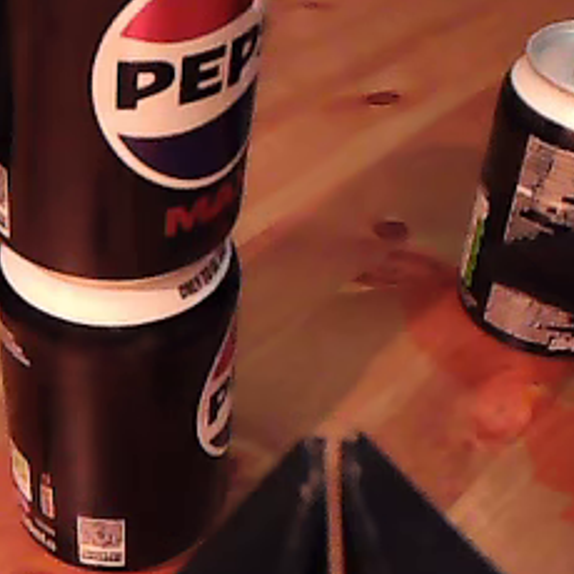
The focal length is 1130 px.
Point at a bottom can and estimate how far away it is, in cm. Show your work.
Position in the image: (113, 368)
Edge pixels: (7, 408), (229, 406)
Apparent size = sqrt((229 - 7)^2 + (408 - 406)^2) = 222 px
True size: about 6.0 cm
Distance = focal length * true size / apparent size = 1130 * 6.0 / 222 = 30.5 cm
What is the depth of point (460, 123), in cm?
55.2
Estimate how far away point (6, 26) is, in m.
0.23
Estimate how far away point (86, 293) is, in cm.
27.1
